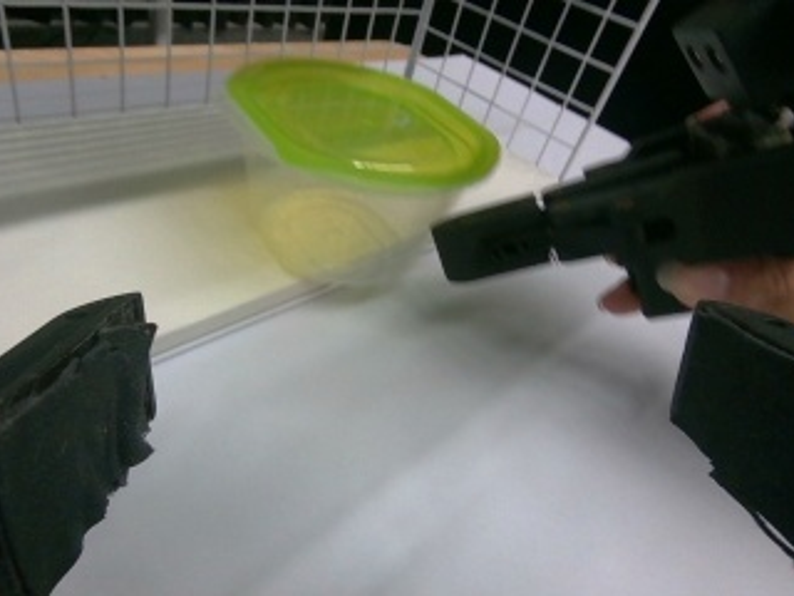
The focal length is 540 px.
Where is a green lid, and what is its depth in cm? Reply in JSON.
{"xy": [353, 122], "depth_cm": 23.6}
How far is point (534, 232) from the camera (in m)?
0.193
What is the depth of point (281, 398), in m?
0.195
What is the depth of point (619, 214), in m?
0.172
